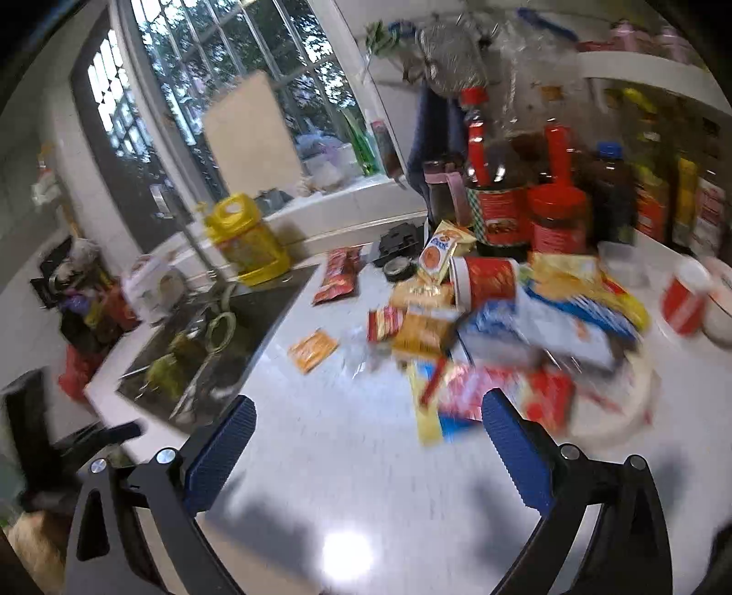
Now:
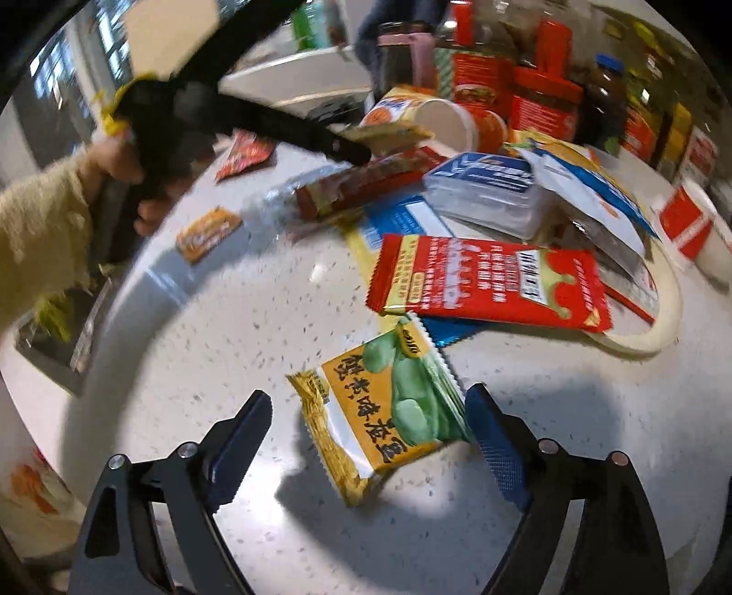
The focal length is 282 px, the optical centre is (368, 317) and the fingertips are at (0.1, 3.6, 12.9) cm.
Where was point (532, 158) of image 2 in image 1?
[525, 307]
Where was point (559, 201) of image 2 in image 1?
[538, 346]
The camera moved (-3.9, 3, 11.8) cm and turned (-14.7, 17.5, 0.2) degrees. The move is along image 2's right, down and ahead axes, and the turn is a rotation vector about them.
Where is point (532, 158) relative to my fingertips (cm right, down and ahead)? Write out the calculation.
Same point in image 1: (525, 307)
Lens distortion: too large to triangulate
Estimated depth ≈ 13.5 cm
Right of the camera ≈ 10.4 cm
Down from the camera ≈ -10.1 cm
Offset = (right, down, depth) − fingertips = (10.4, -10.1, 13.5) − (0.1, 3.6, 12.9) = (10.3, -13.7, 0.6) cm
Between the fingers? no
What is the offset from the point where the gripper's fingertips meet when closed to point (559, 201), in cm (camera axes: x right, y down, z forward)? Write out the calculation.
Same point in image 1: (538, 346)
Lens distortion: too large to triangulate
Estimated depth ≈ 12.3 cm
Right of the camera ≈ 10.8 cm
Down from the camera ≈ -6.6 cm
Offset = (right, down, depth) − fingertips = (10.8, -6.6, 12.3) − (0.1, 3.6, 12.9) = (10.7, -10.2, -0.6) cm
Between the fingers? no
